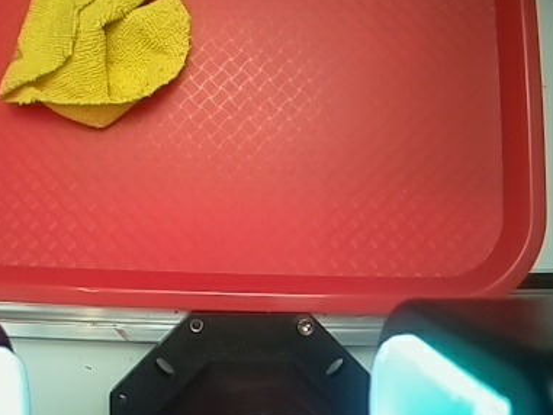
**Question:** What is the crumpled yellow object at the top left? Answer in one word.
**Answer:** Cloth

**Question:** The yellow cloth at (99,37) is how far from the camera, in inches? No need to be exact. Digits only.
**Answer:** 9

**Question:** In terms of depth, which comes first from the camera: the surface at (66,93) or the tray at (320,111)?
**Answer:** surface at (66,93)

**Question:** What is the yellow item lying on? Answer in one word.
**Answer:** Tray

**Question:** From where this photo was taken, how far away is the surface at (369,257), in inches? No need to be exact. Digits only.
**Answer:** 11

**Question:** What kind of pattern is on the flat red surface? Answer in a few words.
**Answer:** A raised basket-weave pattern

